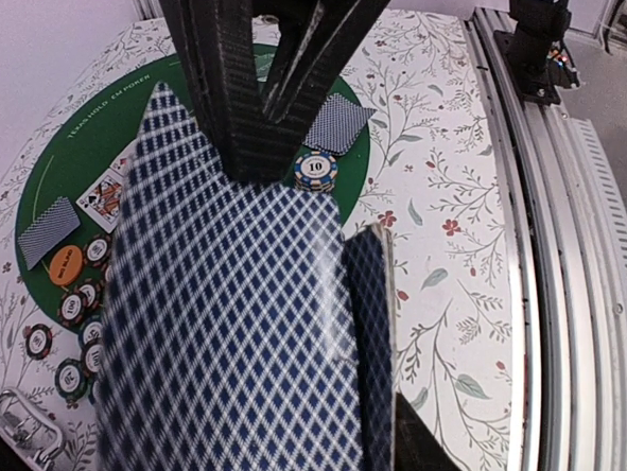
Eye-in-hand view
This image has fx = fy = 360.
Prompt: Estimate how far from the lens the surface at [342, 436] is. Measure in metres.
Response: The surface at [342, 436] sits about 0.067 metres away.

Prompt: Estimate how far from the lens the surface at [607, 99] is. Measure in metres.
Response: The surface at [607, 99] sits about 0.419 metres away.

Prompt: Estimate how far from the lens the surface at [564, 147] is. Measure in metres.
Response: The surface at [564, 147] sits about 0.370 metres away.

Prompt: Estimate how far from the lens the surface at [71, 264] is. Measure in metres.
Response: The surface at [71, 264] sits about 0.331 metres away.

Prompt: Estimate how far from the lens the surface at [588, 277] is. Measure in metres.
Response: The surface at [588, 277] sits about 0.285 metres away.

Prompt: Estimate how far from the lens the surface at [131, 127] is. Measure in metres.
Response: The surface at [131, 127] sits about 0.440 metres away.

